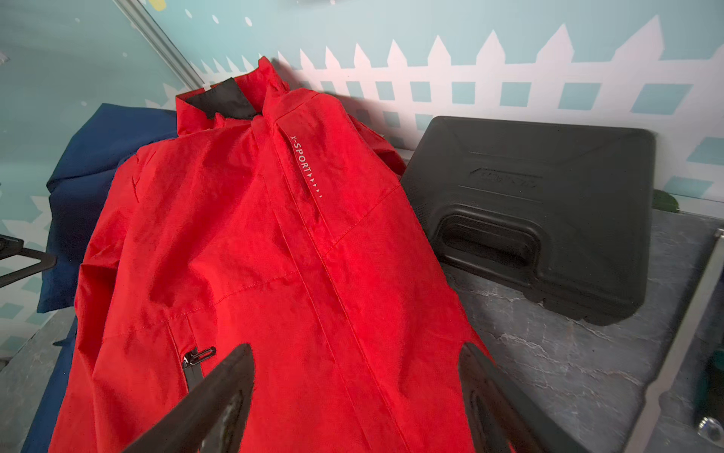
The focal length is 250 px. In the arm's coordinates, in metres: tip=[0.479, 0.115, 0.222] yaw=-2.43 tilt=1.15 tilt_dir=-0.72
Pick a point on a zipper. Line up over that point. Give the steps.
Zipper: pixel (192, 361)
Going straight down, the gripper lands at: (413, 401)
Offset right in the picture ≈ -0.214 m
Offset up in the picture ≈ 0.034 m
Picture right, in the arm's axes = (cos(yaw), sin(yaw)) = (cos(-2.43), sin(-2.43)) = (-0.757, -0.653)
Picture up, in the arm's axes = (-sin(yaw), cos(yaw)) = (0.653, -0.757)
Move = offset right × picture right + offset up × picture up = -0.214 × (-0.757, -0.653) + 0.034 × (0.653, -0.757) = (0.184, 0.114) m
Target = tip + move = (0.479, 0.115) + (0.184, 0.114) = (0.663, 0.229) m
Distance to move = √(0.184² + 0.114²) = 0.216 m
Lined up to begin with (within 0.02 m)? 0.216 ≥ 0.02, so no
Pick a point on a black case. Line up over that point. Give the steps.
Black case: pixel (529, 197)
Going straight down, the gripper lands at: (413, 401)
Offset right in the picture ≈ 0.141 m
Offset up in the picture ≈ 0.160 m
Picture right, in the arm's axes = (cos(yaw), sin(yaw)) = (cos(-2.43), sin(-2.43)) = (-0.757, -0.653)
Picture up, in the arm's axes = (-sin(yaw), cos(yaw)) = (0.653, -0.757)
Move = offset right × picture right + offset up × picture up = 0.141 × (-0.757, -0.653) + 0.160 × (0.653, -0.757) = (-0.002, -0.213) m
Target = tip + move = (0.479, 0.115) + (-0.002, -0.213) = (0.477, -0.098) m
Distance to move = √((-0.002)² + (-0.213)²) = 0.213 m
Lined up to begin with (within 0.02 m)? 0.213 ≥ 0.02, so no
